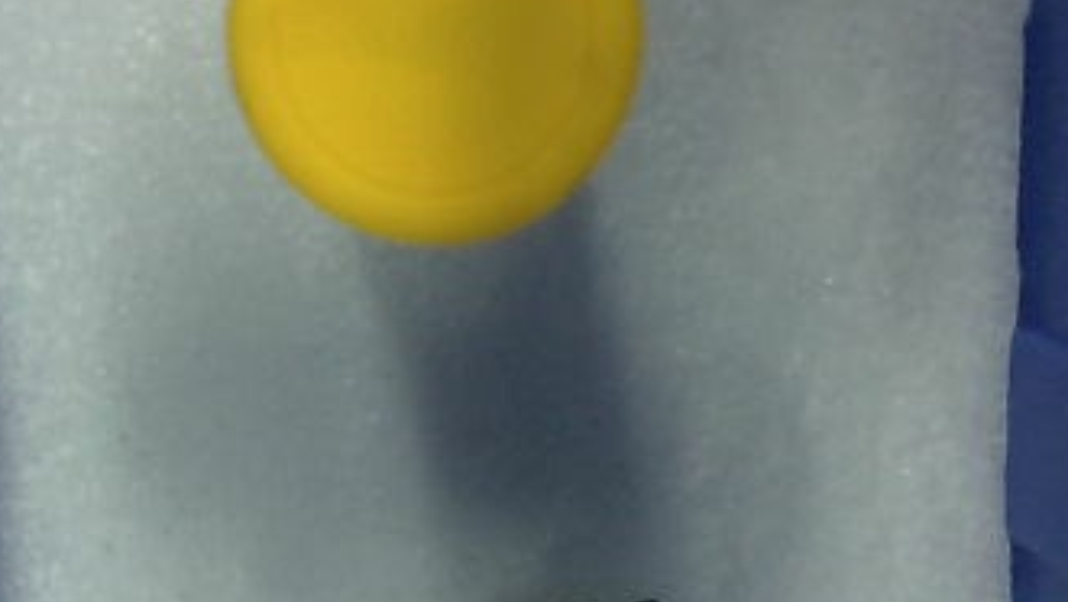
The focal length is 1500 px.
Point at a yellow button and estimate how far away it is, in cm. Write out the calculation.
Location: (438, 8)
Opposite edges: (231, 29), (639, 29)
Apparent size = 639 - 231 = 408 px
Physical size ≈ 3.7 cm
Distance from the camera = focal length · physical size / apparent size = 1500 · 3.7 / 408 = 13.6 cm
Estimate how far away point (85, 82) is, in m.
0.211
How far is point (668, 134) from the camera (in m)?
0.215
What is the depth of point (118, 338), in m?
0.218
